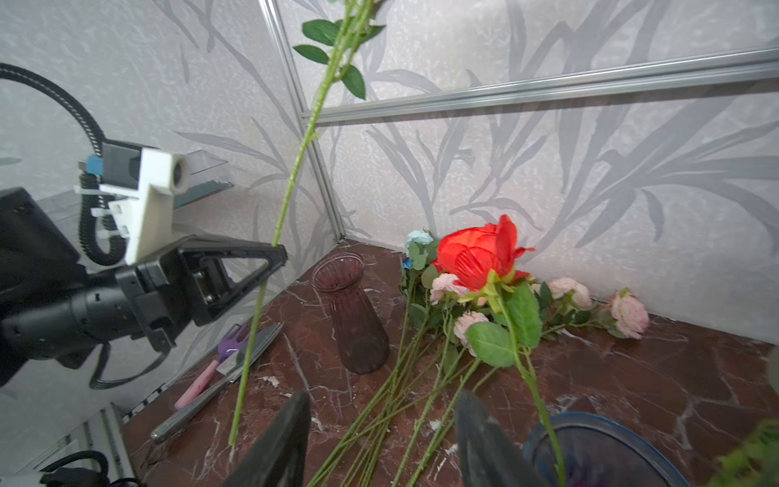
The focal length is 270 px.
Q1. To tow the dark empty vase near (351,315) over to the purple-and-blue vase near (599,459), which way should the robot drag it, left or right?
A1. right

Q2. Which way, left or right in the camera view, would the dark empty vase near (351,315) need to slide to close the horizontal gap with the purple-and-blue vase near (599,459)?
A2. right

Q3. Suppose a depth-based mist overlay is applied to the picture. Which of the purple-and-blue vase near (599,459) or the dark empty vase near (351,315) would be hidden less by the mist?
A3. the purple-and-blue vase

Q4. With a gradient filter shading the upper part of the frame, which of the purple-and-blue vase near (599,459) or the dark empty vase near (351,315) receives heavier shading?
A4. the dark empty vase

Q5. Suppose the image is mirrored top-to-bottom; is the dark empty vase near (351,315) then positioned lower in it than the purple-and-blue vase near (599,459)?
A5. yes

